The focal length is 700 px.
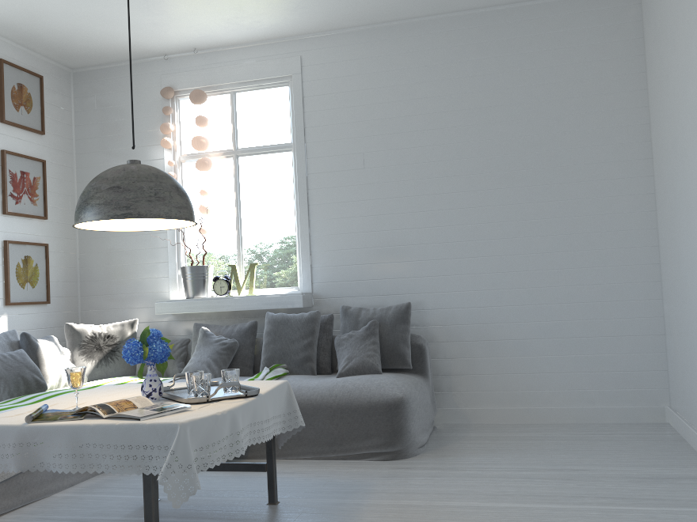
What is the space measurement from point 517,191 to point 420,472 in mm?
2738

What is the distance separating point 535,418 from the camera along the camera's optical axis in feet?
19.8

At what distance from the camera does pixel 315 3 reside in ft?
19.7

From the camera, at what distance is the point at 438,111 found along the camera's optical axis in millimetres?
6356

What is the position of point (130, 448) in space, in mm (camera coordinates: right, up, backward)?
(-866, -747, -2796)

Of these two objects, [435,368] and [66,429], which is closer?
[66,429]

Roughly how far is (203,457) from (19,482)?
2.01 m

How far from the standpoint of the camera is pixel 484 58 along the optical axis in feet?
20.6

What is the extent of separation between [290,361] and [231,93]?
279 cm

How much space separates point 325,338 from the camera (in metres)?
6.08

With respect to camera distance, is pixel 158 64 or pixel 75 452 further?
pixel 158 64

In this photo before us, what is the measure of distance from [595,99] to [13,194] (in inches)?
206

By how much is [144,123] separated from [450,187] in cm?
317

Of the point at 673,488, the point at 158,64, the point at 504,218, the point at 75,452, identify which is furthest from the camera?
the point at 158,64

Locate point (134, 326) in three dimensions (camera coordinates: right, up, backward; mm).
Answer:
(-2025, -618, -6660)

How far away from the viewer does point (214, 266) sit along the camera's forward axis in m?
6.95

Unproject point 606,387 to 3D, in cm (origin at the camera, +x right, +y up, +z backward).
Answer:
(218, -107, -591)

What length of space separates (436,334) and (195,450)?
12.2ft

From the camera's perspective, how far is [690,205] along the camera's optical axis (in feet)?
15.0

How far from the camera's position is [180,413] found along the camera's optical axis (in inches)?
120

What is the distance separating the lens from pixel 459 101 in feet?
20.7

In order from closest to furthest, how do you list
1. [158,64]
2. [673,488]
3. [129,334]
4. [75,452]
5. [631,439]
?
[75,452], [673,488], [631,439], [129,334], [158,64]

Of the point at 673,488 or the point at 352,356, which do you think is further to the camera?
the point at 352,356
